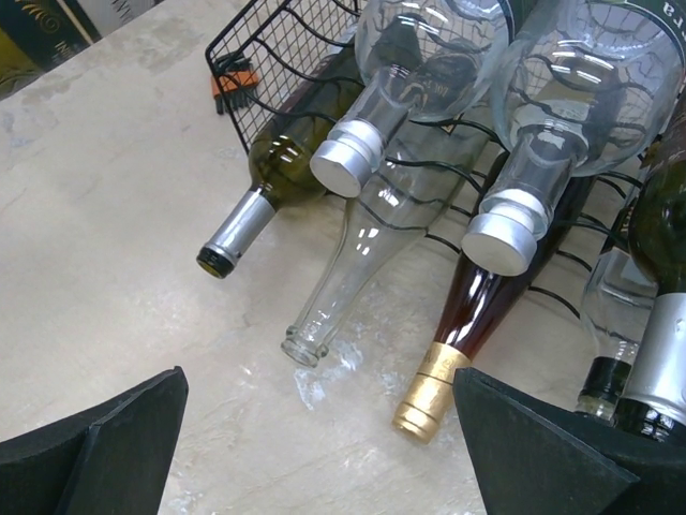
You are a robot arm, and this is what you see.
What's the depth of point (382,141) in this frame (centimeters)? That's 25.6 cm.
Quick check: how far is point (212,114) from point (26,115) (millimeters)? Looks like 224 mm.
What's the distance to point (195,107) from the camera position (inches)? It's about 19.6 in away.
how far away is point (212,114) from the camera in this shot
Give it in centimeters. 49.1 cm from the camera.
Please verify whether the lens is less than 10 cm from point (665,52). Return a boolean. false
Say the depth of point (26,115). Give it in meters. About 0.514 m.
